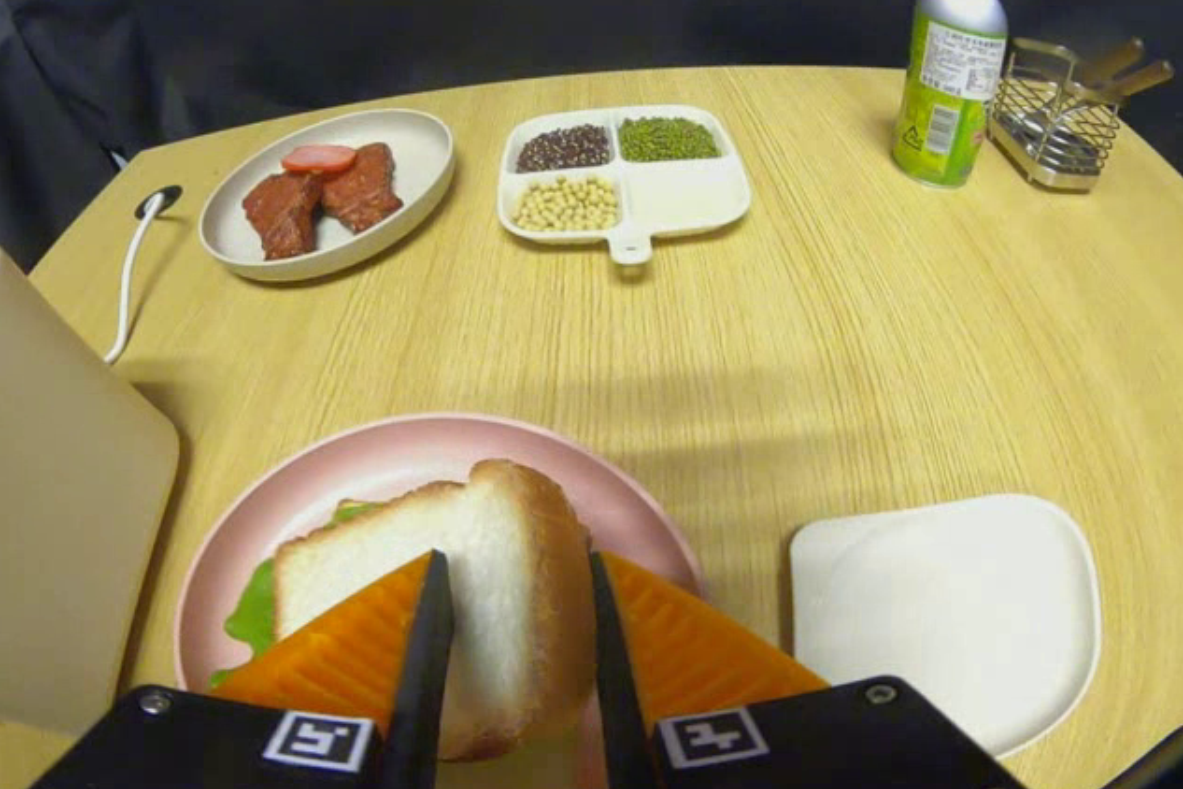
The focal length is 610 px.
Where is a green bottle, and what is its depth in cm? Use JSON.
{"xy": [955, 25], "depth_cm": 25.6}
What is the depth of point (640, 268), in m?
0.34
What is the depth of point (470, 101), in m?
0.55
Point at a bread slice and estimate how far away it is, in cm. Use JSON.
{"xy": [498, 520], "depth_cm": 14.0}
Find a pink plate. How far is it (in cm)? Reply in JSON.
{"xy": [415, 460], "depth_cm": 24.8}
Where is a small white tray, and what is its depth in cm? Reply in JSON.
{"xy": [681, 193], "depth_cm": 36.5}
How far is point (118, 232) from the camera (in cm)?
49.3
